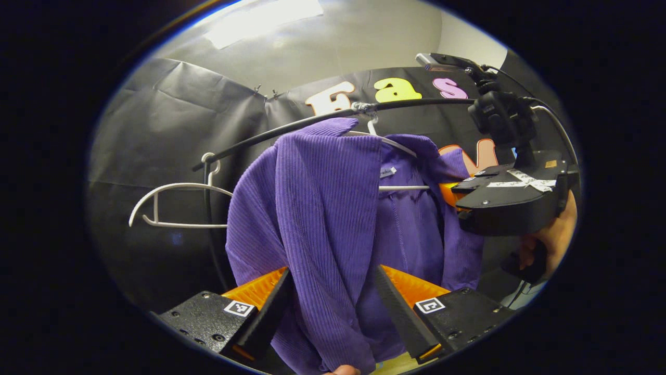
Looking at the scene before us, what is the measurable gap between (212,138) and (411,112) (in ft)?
2.658

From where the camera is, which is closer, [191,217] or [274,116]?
[191,217]

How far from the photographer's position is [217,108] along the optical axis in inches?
19.48

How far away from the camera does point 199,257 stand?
1.062ft

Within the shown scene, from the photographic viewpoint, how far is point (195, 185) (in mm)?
250

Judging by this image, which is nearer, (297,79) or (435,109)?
(435,109)

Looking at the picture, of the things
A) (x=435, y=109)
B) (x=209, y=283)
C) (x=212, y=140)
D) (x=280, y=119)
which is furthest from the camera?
(x=280, y=119)

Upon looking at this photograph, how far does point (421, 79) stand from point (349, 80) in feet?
1.332

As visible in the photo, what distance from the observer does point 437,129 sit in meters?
0.543

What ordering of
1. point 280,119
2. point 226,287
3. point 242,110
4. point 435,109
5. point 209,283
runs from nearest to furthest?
point 226,287 < point 209,283 < point 435,109 < point 242,110 < point 280,119

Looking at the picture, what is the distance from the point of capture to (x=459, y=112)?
51.8 centimetres

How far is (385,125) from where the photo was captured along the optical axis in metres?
0.619

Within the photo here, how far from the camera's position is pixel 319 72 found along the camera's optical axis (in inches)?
32.91

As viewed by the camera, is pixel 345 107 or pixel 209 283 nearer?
pixel 209 283

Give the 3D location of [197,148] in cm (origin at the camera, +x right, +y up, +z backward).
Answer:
(-44.8, 16.0, -40.2)

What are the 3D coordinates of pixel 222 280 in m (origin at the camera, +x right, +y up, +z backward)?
(-0.236, -0.219, -0.248)

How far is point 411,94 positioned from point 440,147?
337mm

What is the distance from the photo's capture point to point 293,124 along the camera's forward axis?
0.278 metres

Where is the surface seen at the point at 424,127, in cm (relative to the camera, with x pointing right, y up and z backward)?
(37.8, 29.1, -56.2)

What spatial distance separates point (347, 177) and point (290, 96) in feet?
3.203

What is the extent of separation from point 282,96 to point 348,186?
103.8cm

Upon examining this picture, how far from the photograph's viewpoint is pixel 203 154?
1.378 feet

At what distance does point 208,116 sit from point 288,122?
0.422 metres
